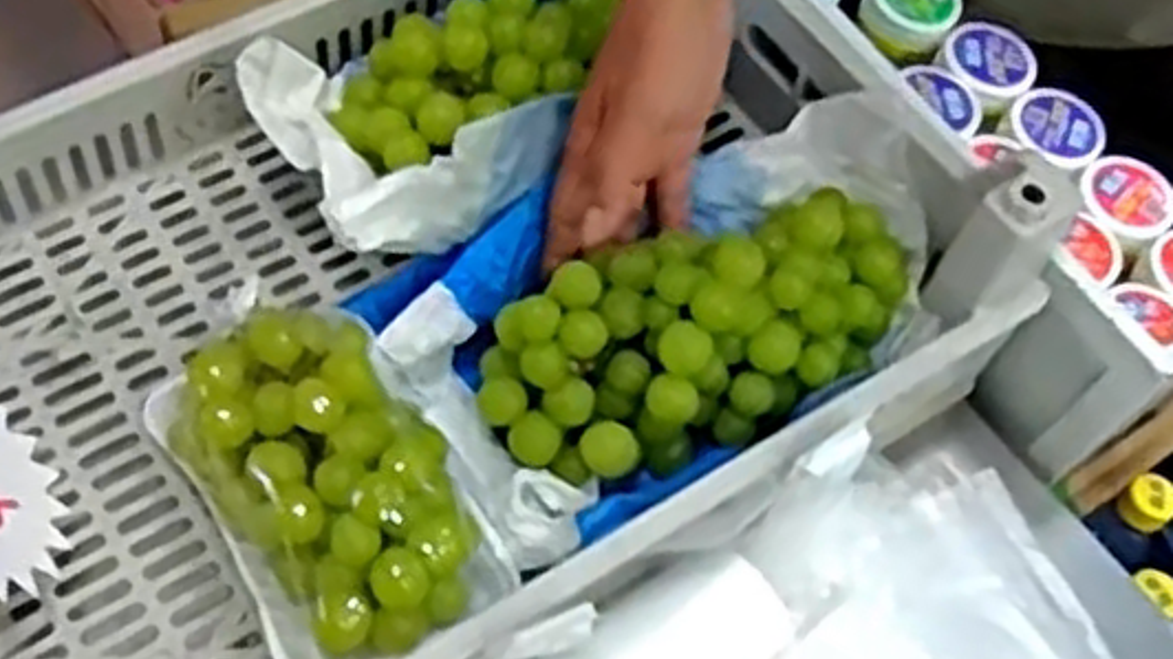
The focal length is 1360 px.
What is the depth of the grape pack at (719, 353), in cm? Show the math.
Edge pixels: (480, 415), (911, 269)
Actual size ≈ 22.7 cm
Apparent size = √((911 - 480)² + (415 - 269)²) = 455 px
Distance = focal length · actual size / apparent size = 1360 · 22.7 / 455 = 67.9 cm
